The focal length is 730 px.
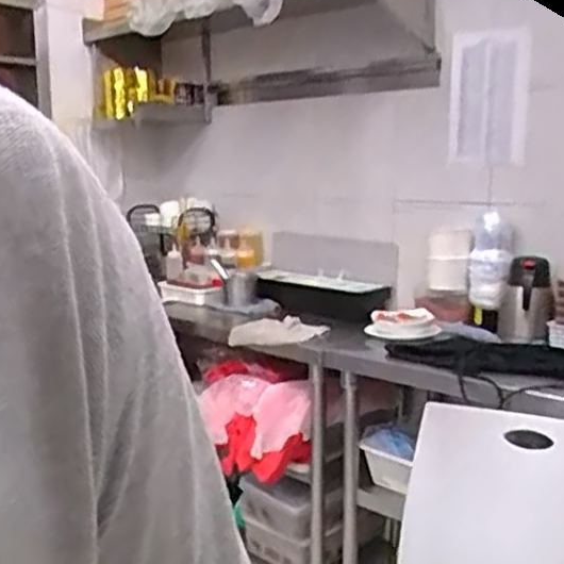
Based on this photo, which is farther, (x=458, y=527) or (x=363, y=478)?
(x=363, y=478)

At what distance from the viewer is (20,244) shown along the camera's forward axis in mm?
192

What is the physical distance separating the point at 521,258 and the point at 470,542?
0.553 metres

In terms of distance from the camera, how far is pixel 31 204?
19.7 cm

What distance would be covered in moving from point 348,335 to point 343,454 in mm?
270

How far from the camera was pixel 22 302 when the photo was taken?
0.188m

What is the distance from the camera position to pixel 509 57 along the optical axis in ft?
4.817

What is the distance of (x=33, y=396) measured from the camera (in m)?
0.186

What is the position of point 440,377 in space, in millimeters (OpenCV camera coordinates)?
(300, 181, 1366)

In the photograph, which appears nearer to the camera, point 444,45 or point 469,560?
point 469,560

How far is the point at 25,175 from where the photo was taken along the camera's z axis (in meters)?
0.200

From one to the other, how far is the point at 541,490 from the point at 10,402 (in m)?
1.142

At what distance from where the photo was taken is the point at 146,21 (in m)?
1.924

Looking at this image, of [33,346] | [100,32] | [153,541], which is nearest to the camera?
[33,346]

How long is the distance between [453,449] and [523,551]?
0.204 metres

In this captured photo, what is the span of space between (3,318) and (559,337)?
4.540 ft

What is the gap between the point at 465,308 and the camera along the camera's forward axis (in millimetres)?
1645

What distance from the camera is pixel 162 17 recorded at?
182.9 centimetres

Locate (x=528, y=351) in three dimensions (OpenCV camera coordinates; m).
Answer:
(0.504, 0.143, 1.472)

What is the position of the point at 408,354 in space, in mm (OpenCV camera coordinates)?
(255, 148, 1463)

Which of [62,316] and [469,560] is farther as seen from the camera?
[469,560]

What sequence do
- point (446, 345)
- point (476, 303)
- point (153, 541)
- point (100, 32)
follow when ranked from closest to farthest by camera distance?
point (153, 541), point (446, 345), point (476, 303), point (100, 32)

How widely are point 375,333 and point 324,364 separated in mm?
134
